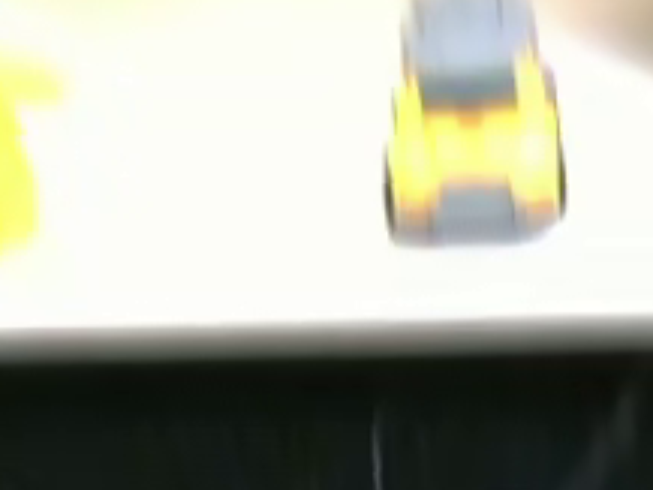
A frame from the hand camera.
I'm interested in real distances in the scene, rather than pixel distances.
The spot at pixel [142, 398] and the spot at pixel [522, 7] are 24cm apart.
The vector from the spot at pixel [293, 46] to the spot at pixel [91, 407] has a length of 19cm.
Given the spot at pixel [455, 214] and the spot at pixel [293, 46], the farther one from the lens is the spot at pixel [293, 46].
